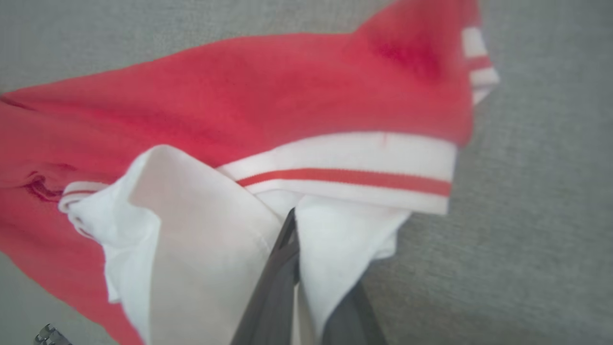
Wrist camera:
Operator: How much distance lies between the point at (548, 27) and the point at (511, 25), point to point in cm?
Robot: Straight line: 1.2 centimeters.
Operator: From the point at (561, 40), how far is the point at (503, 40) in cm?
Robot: That's roughly 2.1 centimeters.
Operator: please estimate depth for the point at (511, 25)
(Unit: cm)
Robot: 7.9 centimeters, roughly.
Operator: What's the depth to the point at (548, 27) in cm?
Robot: Roughly 7.7 centimeters from the viewpoint.
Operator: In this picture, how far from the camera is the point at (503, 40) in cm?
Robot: About 7.7 centimeters.
